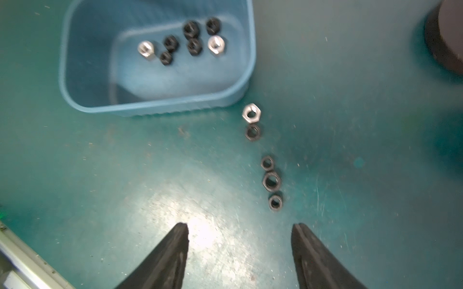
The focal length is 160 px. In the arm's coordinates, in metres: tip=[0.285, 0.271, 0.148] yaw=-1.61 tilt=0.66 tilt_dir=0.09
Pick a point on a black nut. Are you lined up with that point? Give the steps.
Black nut: at (252, 132)
Going straight down, the gripper lands at: (245, 199)
Offset right in the picture ≈ 0.012 m
Offset up in the picture ≈ 0.090 m
Picture right, in the arm's axes = (cos(yaw), sin(yaw)) = (cos(-1.61), sin(-1.61)) = (-0.039, -0.999)
Picture up, in the arm's axes = (-sin(yaw), cos(yaw)) = (0.999, -0.039)
Move = offset right * picture right + offset up * picture up = 0.012 * (-0.039, -0.999) + 0.090 * (0.999, -0.039) = (0.089, -0.015) m
Goal = tip + move = (0.285, 0.271) + (0.089, -0.015) = (0.374, 0.256) m
Distance to move = sqrt(0.089^2 + (-0.015)^2) = 0.090 m
Lined up (within 0.02 m)? 0.090 >= 0.02, so no
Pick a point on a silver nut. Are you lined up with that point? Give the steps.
Silver nut: at (251, 113)
Going straight down, the gripper lands at: (245, 199)
Offset right in the picture ≈ 0.010 m
Offset up in the picture ≈ 0.116 m
Picture right, in the arm's axes = (cos(yaw), sin(yaw)) = (cos(-1.61), sin(-1.61)) = (-0.039, -0.999)
Picture up, in the arm's axes = (-sin(yaw), cos(yaw)) = (0.999, -0.039)
Move = offset right * picture right + offset up * picture up = 0.010 * (-0.039, -0.999) + 0.116 * (0.999, -0.039) = (0.115, -0.015) m
Goal = tip + move = (0.285, 0.271) + (0.115, -0.015) = (0.400, 0.256) m
Distance to move = sqrt(0.115^2 + (-0.015)^2) = 0.116 m
Lined up (within 0.02 m)? 0.116 >= 0.02, so no
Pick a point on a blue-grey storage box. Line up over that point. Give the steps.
Blue-grey storage box: at (155, 105)
Going straight down, the gripper lands at: (245, 199)
Offset right in the picture ≈ -0.102 m
Offset up in the picture ≈ 0.106 m
Picture right, in the arm's axes = (cos(yaw), sin(yaw)) = (cos(-1.61), sin(-1.61)) = (-0.039, -0.999)
Picture up, in the arm's axes = (-sin(yaw), cos(yaw)) = (0.999, -0.039)
Move = offset right * picture right + offset up * picture up = -0.102 * (-0.039, -0.999) + 0.106 * (0.999, -0.039) = (0.110, 0.098) m
Goal = tip + move = (0.285, 0.271) + (0.110, 0.098) = (0.395, 0.369) m
Distance to move = sqrt(0.110^2 + 0.098^2) = 0.147 m
Lined up before moving (within 0.02 m)? 0.147 >= 0.02, so no
